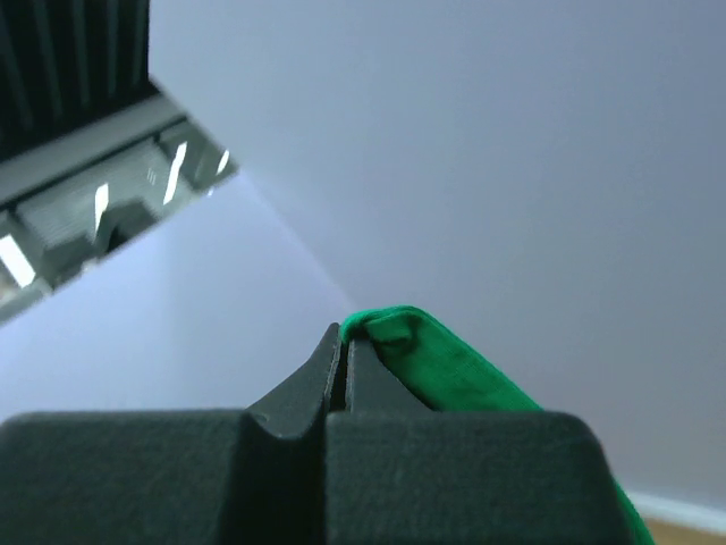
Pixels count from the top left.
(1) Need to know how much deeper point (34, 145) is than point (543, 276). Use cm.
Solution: 241.2 cm.
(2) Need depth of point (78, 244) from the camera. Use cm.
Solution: 266.4 cm.
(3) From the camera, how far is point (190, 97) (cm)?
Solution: 92.4 cm.
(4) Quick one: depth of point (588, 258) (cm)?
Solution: 54.2 cm.
